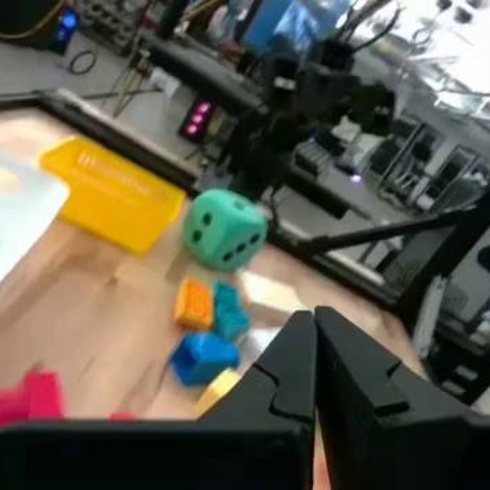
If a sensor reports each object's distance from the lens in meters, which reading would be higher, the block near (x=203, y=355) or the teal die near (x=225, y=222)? the teal die
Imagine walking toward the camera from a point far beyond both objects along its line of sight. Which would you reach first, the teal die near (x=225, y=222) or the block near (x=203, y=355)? the teal die
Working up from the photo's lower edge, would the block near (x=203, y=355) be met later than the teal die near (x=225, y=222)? no
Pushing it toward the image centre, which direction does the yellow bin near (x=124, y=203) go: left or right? right
